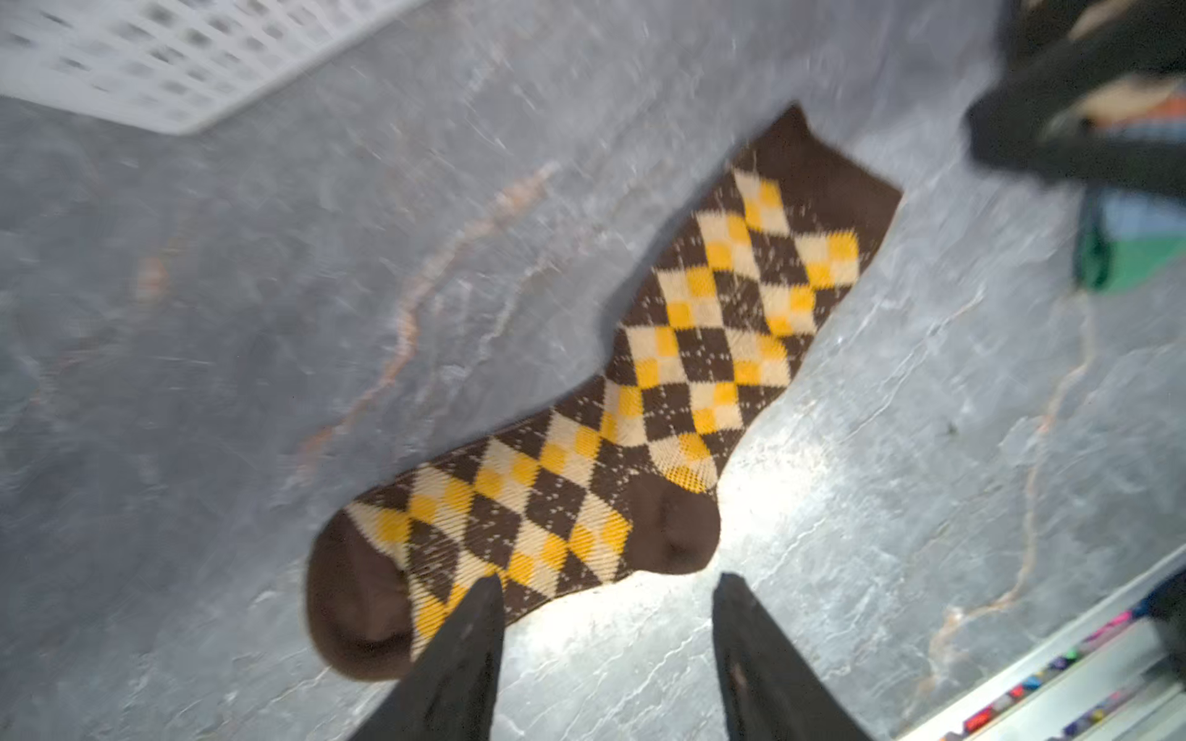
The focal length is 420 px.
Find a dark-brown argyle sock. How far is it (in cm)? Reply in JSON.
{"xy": [640, 412], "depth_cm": 18.6}
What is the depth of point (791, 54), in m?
0.20
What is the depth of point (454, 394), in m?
0.19
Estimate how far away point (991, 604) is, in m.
0.20
